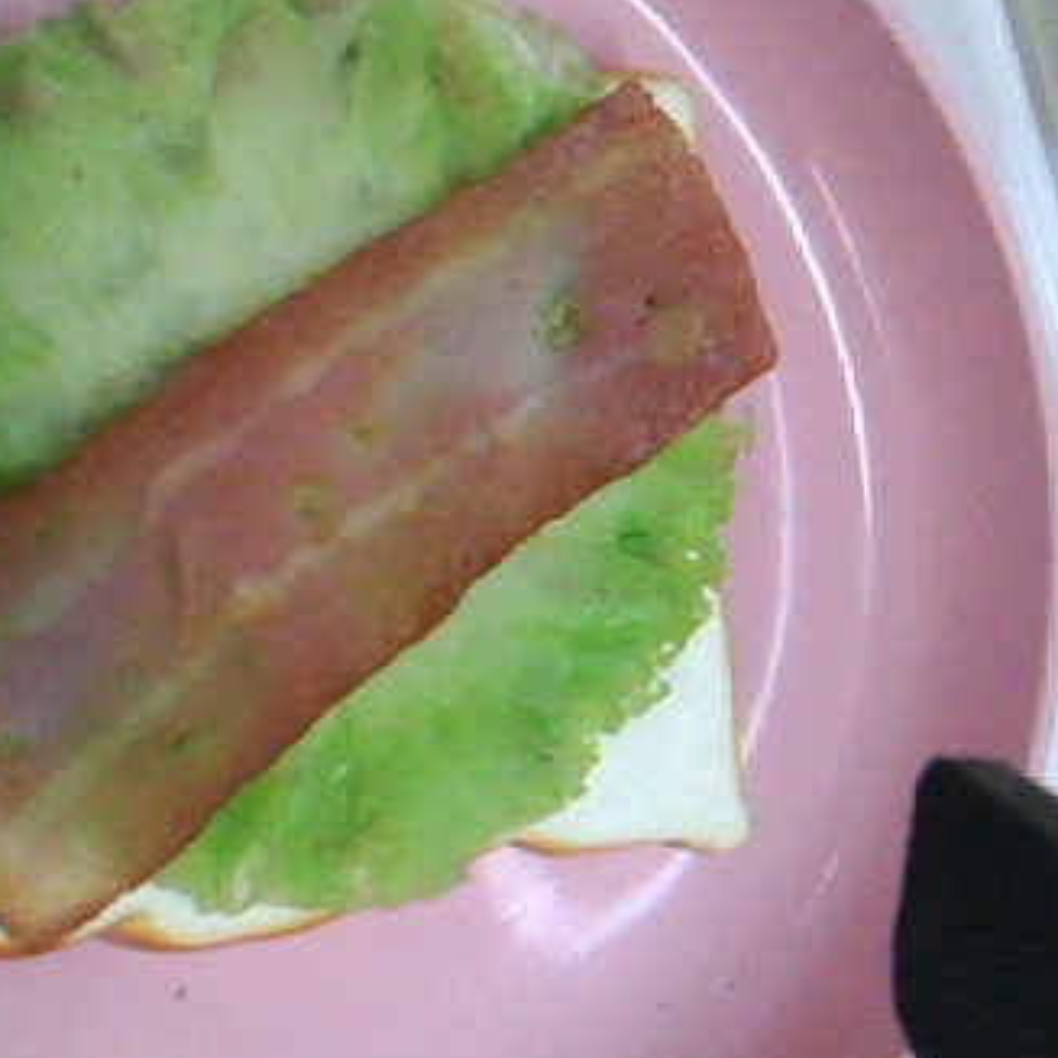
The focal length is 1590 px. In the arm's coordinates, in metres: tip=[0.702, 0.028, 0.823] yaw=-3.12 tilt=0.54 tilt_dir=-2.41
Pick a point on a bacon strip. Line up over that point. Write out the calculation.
Bacon strip: at (101, 648)
Spot straight below the gripper: (73, 737)
Gap right in the picture ≈ 0.002 m
Gap up in the picture ≈ 0.010 m
Picture right, in the arm's axes = (cos(yaw), sin(yaw)) = (cos(-3.12), sin(-3.12)) = (-1.000, -0.022)
Picture up, in the arm's axes = (-sin(yaw), cos(yaw)) = (0.022, -1.000)
Move = gap right × picture right + gap up × picture up = 0.002 × (-1.000, -0.022) + 0.010 × (0.022, -1.000) = (-0.002, -0.010) m
New position = tip + move = (0.702, 0.028) + (-0.002, -0.010) = (0.700, 0.018) m
Distance to move = √((-0.002)² + (-0.010)²) = 0.010 m
Lined up before the move (within 0.02 m)? 0.010 < 0.02, so yes
